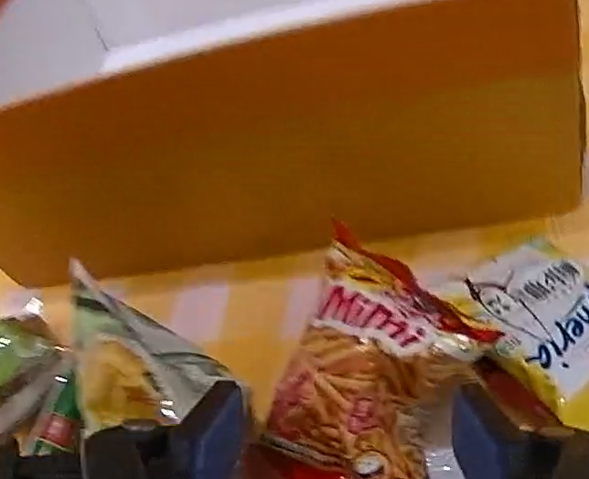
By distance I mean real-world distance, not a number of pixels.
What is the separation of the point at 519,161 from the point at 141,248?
17.5 centimetres

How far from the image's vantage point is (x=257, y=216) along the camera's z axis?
29.4cm

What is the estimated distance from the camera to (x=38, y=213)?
0.302 metres

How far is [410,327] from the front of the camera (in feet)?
0.684

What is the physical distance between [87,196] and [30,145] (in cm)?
3.5

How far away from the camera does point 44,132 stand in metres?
0.261

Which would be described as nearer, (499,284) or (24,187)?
(499,284)

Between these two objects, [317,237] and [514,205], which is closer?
[514,205]

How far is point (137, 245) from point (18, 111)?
0.090m

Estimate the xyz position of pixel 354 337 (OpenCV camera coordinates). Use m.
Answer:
(0.019, 0.031, 0.213)

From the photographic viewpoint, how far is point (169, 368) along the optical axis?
208 mm

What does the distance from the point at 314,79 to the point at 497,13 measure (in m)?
0.067

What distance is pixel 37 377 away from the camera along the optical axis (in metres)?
0.267

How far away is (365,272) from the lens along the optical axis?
23.5cm

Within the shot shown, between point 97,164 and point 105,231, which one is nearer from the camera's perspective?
point 97,164

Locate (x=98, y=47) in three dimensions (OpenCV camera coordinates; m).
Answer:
(-0.143, -0.138, 0.470)

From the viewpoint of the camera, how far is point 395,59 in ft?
0.737
